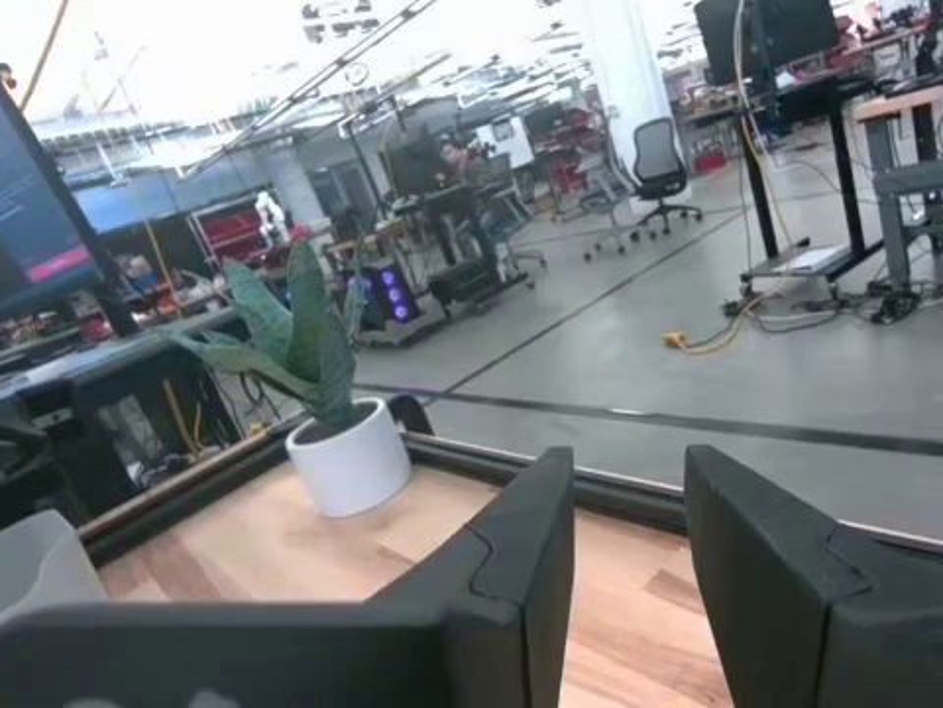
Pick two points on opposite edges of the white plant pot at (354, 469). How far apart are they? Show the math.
Physical size ≈ 9.2 cm
Edge pixels: (303, 481), (400, 438)
Apparent size = √((400 - 303)² + (481 - 438)²) = 106 px
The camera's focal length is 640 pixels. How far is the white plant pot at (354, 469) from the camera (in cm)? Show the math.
Depth = focal length × physical size / apparent size = 640 × 9.2 / 106 = 55.5 cm
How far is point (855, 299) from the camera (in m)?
3.081
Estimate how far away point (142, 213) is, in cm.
416.4
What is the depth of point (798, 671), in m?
0.065
